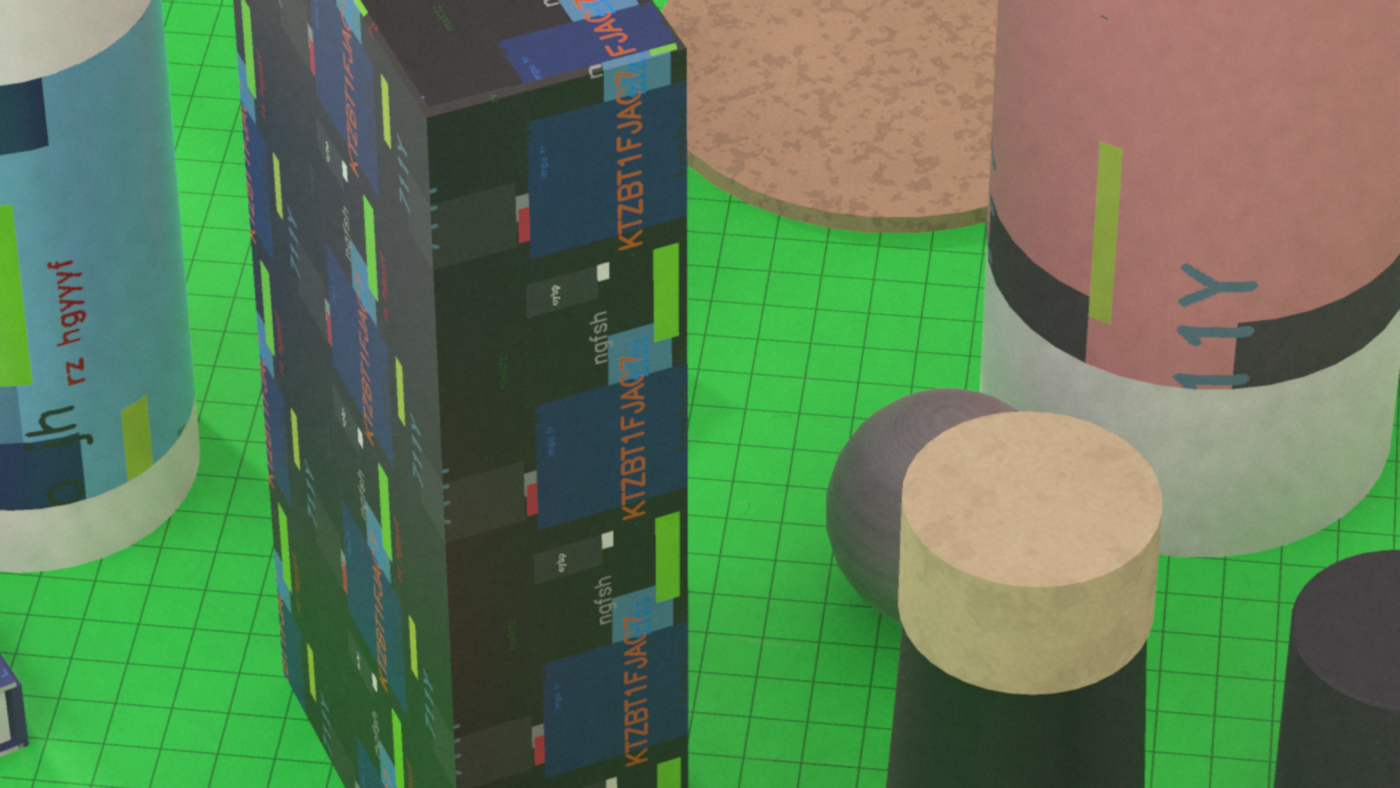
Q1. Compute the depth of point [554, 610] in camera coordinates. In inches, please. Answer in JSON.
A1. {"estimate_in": 31.2}

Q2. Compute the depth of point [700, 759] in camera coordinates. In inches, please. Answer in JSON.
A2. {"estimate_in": 35.0}

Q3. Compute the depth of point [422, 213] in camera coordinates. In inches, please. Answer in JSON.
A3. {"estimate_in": 29.0}

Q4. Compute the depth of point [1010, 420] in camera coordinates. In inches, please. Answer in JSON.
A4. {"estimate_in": 23.9}

